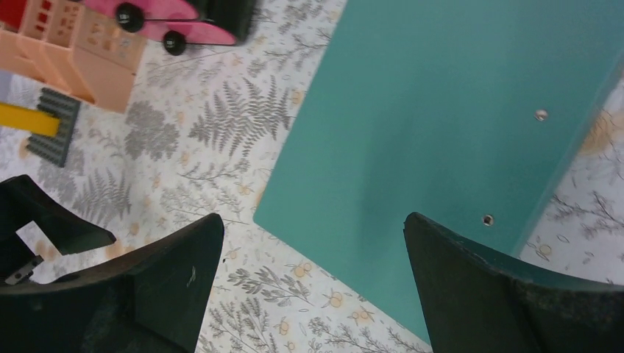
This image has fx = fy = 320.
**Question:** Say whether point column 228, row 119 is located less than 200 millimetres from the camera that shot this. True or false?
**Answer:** False.

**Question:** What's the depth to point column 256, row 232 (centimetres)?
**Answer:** 35.8

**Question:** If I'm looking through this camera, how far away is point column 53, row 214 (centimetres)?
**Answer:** 34.1

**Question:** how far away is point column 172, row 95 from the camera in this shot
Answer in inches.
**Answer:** 17.5

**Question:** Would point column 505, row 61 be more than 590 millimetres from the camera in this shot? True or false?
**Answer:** False.

